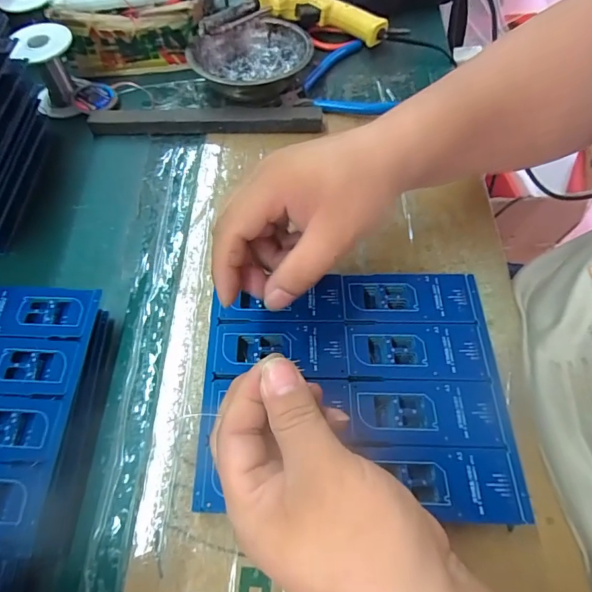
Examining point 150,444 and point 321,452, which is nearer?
point 321,452

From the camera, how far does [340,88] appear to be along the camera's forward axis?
18.06 inches

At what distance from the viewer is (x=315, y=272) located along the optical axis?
23.9cm

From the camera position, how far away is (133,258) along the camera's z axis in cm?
35.7

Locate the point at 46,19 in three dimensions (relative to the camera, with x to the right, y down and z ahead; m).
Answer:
(-0.258, -0.286, 0.417)

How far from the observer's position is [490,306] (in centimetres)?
33.2

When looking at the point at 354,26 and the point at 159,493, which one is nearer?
the point at 159,493

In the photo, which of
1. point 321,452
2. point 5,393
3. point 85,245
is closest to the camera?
point 321,452

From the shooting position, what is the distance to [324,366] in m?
0.291

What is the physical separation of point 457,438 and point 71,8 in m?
0.523

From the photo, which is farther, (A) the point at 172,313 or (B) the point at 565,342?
(A) the point at 172,313

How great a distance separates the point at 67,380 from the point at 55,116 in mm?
322

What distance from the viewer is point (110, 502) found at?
0.266m

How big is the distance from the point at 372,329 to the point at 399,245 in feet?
0.309

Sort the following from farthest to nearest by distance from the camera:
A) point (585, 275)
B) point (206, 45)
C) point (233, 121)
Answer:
point (206, 45)
point (233, 121)
point (585, 275)

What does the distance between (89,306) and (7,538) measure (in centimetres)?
14.7

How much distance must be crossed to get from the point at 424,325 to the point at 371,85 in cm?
29.1

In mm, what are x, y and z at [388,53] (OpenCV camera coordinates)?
(102, -273, 485)

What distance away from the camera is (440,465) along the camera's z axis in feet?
0.862

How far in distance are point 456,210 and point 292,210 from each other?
0.208m

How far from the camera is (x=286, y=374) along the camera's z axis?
0.199 meters

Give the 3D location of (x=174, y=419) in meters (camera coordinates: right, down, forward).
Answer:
(-0.085, 0.085, 0.288)

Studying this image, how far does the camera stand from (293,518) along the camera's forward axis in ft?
0.568
